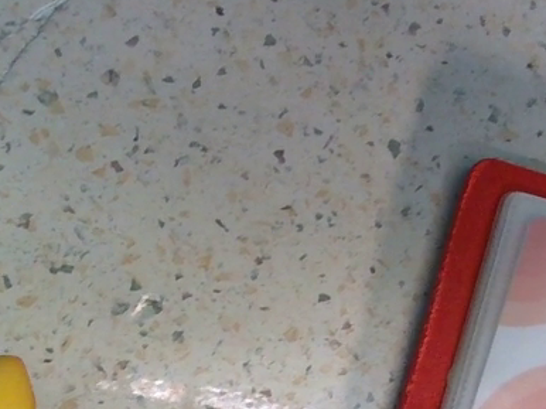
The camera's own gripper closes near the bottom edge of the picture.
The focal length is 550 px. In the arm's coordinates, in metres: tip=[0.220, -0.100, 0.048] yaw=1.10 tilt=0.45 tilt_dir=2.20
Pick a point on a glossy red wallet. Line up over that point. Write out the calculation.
Glossy red wallet: at (494, 180)
Where the gripper would land: (267, 320)
Gap right in the picture ≈ 0.056 m
Gap up in the picture ≈ 0.033 m
Picture right, in the arm's axes = (cos(yaw), sin(yaw)) = (cos(1.10), sin(1.10)) = (0.454, 0.891)
Picture up, in the arm's axes = (-sin(yaw), cos(yaw)) = (-0.891, 0.454)
Move = gap right · picture right + gap up · picture up = 0.056 · (0.454, 0.891) + 0.033 · (-0.891, 0.454) = (-0.004, 0.065) m
New position = tip + move = (0.220, -0.100) + (-0.004, 0.065) = (0.216, -0.035) m
Length of the move = √((-0.004)² + 0.065²) = 0.065 m
Lined up before the move (within 0.02 m)? 0.065 ≥ 0.02, so no
